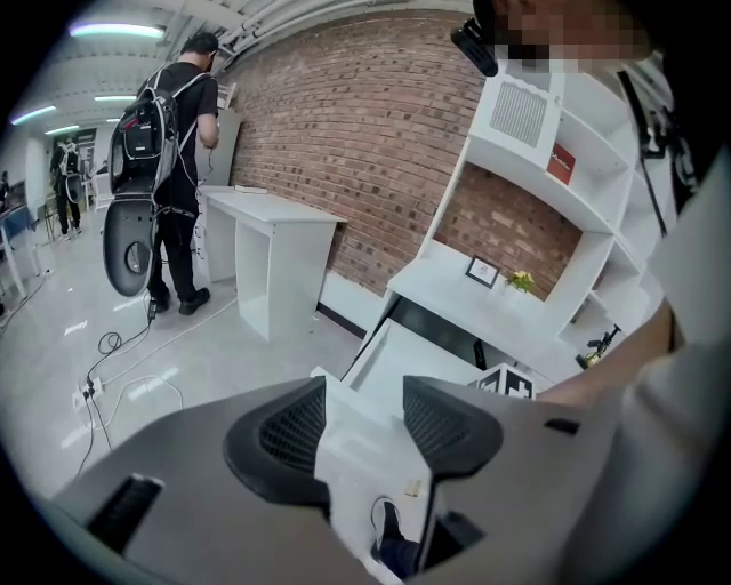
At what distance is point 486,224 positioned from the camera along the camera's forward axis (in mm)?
744

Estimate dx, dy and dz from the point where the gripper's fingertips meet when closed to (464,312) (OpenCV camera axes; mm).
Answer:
(226, -6, 261)

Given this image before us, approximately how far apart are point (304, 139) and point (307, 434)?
1544 mm

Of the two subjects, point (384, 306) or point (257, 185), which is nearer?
point (384, 306)

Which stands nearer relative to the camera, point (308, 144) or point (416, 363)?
point (416, 363)

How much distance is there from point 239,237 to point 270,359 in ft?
2.298

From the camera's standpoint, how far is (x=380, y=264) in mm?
1075

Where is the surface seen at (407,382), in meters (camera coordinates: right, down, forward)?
(0.029, 0.061, 0.108)

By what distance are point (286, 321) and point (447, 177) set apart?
1.237 metres

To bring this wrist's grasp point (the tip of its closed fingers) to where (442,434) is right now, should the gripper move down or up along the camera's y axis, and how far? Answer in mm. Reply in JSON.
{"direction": "down", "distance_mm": 22}

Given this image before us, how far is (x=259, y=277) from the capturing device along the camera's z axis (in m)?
1.006

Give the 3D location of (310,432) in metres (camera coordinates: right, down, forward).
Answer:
(-0.034, 0.088, 0.088)

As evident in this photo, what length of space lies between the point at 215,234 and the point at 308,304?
91.4 centimetres

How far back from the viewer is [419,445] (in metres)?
0.092

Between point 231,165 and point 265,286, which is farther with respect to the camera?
point 231,165

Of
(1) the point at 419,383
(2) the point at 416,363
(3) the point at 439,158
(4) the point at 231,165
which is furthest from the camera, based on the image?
(4) the point at 231,165

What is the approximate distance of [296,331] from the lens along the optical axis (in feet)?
3.690

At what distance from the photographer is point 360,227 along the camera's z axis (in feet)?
3.436

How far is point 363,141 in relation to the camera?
2.751 feet

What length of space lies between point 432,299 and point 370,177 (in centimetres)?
88.7

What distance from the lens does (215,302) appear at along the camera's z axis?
104.7cm

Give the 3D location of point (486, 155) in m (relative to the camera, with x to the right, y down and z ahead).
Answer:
(0.486, -0.546, 0.497)

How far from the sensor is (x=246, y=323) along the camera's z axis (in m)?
1.012

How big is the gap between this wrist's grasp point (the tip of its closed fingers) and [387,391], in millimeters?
312

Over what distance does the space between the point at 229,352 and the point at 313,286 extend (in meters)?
0.661

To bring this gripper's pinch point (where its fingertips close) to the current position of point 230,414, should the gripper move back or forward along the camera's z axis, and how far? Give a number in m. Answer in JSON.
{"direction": "back", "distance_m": 0.058}

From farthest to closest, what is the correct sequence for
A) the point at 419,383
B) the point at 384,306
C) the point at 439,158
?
1. the point at 439,158
2. the point at 384,306
3. the point at 419,383
